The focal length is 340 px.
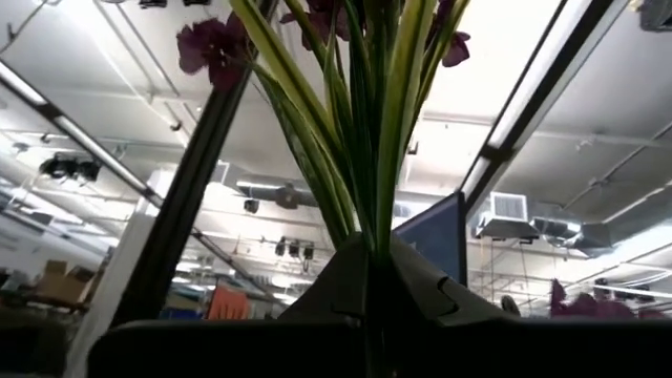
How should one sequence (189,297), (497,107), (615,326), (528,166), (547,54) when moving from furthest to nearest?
1. (189,297)
2. (528,166)
3. (497,107)
4. (547,54)
5. (615,326)

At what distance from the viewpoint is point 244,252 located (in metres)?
4.985

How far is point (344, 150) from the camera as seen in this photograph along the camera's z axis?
0.344 ft

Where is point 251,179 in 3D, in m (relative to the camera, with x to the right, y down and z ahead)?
(-0.971, -0.129, 3.713)

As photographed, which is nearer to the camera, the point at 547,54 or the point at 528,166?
the point at 547,54

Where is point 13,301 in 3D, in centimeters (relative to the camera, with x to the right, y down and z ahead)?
(-263.1, 89.3, 269.7)

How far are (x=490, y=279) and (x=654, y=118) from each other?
274.8 cm

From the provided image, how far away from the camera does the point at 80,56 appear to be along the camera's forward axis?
2.678 meters

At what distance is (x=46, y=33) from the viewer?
2.528 metres

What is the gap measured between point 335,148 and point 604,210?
4.550m

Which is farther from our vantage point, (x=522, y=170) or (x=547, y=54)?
(x=522, y=170)

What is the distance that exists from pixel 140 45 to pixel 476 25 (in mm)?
2394

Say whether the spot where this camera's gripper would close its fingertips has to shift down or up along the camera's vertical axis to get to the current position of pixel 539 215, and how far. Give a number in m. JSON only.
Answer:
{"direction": "down", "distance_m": 0.241}

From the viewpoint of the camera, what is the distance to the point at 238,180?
368.4 cm

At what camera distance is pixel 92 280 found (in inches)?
129.17

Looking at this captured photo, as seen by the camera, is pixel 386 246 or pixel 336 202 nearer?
pixel 386 246

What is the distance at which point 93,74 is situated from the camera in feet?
9.296

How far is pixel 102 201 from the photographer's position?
4.643 metres

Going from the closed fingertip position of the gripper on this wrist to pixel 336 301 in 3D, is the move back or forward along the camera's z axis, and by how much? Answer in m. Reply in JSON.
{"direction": "back", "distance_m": 0.046}

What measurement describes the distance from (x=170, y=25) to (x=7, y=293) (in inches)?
96.19

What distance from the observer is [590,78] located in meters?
2.335

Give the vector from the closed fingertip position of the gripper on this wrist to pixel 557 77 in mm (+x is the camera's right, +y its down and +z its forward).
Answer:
(913, -502, 1318)

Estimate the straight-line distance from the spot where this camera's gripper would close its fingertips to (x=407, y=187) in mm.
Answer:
3709

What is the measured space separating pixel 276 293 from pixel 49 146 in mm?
3399

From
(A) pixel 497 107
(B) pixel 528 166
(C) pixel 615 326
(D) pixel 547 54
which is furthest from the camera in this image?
(B) pixel 528 166

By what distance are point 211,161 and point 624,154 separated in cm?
361.9

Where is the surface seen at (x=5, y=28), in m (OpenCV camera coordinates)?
(-2.484, -1.202, 2.499)
